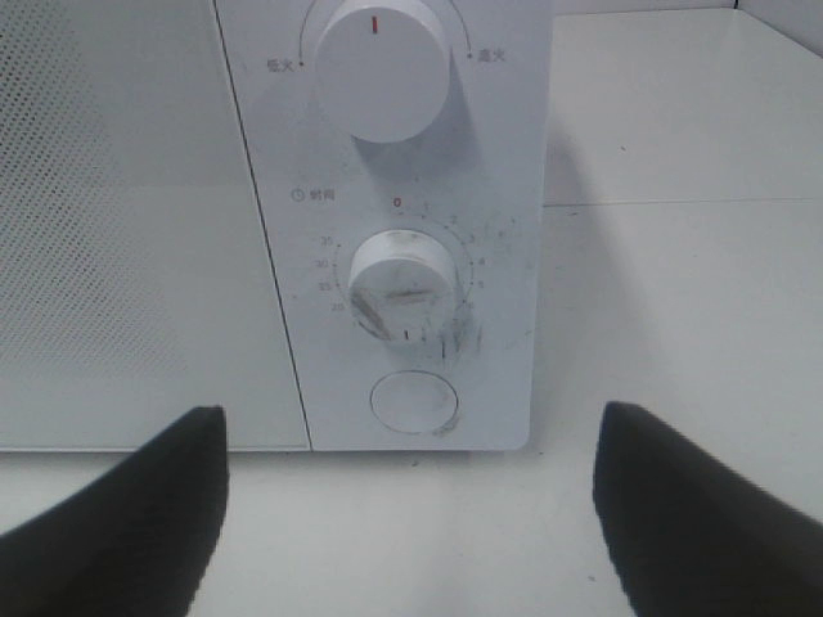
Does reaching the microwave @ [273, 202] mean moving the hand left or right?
With the gripper as reference, the microwave sits to the left.

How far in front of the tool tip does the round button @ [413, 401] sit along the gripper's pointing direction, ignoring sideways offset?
The approach-axis offset between the TCP and the round button @ [413, 401] is 12 cm.

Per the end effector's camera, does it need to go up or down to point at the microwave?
Going by the hand-eye camera, the hand must shift toward the microwave up.

